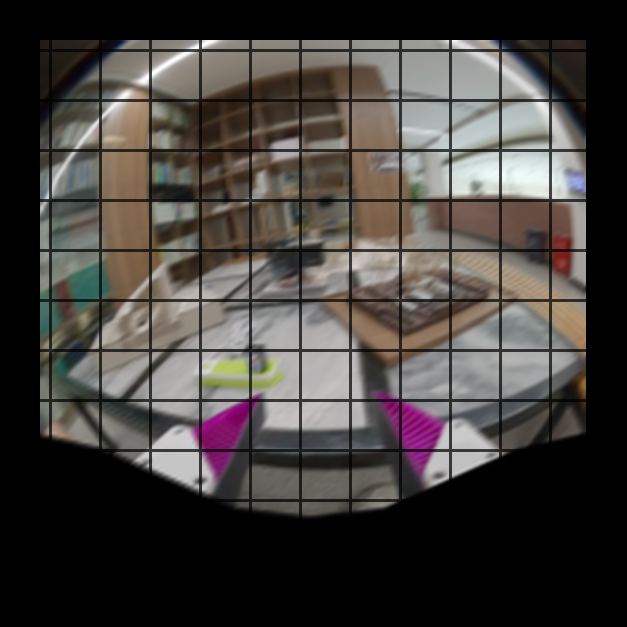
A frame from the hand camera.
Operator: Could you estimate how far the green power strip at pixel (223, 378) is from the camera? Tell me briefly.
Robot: 46.0 centimetres or so.
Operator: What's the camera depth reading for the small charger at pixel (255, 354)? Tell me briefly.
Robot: 43.4 centimetres or so.
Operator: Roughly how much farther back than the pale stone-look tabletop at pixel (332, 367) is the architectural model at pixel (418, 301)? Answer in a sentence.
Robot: That's about 13.5 centimetres.
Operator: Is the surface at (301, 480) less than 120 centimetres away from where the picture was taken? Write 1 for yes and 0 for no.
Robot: 1
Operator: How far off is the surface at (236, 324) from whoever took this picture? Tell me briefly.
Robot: Looks like 68.5 centimetres.
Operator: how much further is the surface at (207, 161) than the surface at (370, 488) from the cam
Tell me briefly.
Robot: 221.6 centimetres.
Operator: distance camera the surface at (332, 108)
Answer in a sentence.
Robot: The camera is 236.7 centimetres from the surface at (332, 108).
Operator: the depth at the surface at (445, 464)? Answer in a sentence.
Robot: I'd say 6.6 centimetres.
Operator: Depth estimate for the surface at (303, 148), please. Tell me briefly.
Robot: 254.8 centimetres or so.
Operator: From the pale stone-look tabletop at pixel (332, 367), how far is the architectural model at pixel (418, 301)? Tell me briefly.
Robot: About 32.8 centimetres, straight-line.
